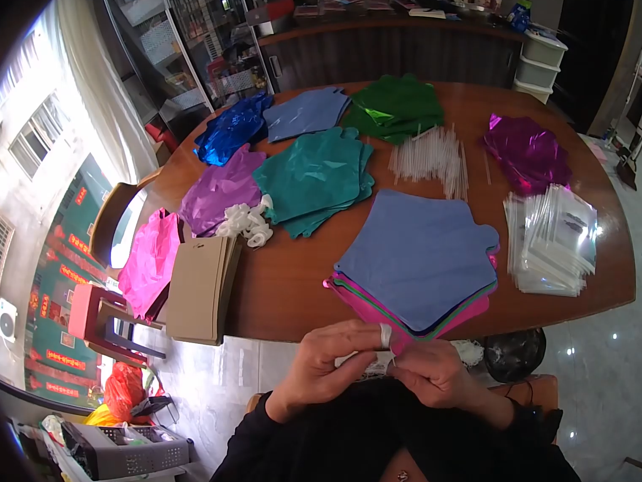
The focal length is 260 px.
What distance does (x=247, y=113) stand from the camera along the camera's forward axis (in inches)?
27.59

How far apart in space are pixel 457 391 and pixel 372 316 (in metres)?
0.162

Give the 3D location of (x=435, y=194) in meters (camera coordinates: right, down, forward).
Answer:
(0.207, -0.087, 0.433)

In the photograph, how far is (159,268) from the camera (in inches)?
19.44

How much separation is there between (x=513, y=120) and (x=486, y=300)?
1.717 ft

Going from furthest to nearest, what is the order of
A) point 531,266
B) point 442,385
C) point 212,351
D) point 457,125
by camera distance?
point 212,351 → point 457,125 → point 531,266 → point 442,385

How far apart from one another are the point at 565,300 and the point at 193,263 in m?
0.663

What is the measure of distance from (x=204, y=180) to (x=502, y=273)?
0.668m

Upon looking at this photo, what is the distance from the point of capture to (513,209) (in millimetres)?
381

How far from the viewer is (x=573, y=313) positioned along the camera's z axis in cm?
26.9

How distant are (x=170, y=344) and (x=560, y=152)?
77.82 inches

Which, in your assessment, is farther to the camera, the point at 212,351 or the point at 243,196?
the point at 212,351

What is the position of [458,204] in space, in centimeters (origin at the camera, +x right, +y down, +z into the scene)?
(24.2, -6.7, 40.9)

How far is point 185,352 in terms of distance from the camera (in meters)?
1.246

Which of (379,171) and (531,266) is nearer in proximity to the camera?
(531,266)

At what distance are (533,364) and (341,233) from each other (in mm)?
885

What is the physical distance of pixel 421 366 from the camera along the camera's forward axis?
224 millimetres

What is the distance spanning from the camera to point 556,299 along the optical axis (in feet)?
0.939

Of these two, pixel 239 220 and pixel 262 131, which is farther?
pixel 262 131

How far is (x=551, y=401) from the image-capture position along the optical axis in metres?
0.403

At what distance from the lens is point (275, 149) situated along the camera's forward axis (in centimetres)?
58.9

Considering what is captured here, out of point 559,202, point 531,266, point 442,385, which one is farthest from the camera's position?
point 559,202

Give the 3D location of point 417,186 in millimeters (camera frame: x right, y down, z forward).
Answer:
(175, -102, 448)
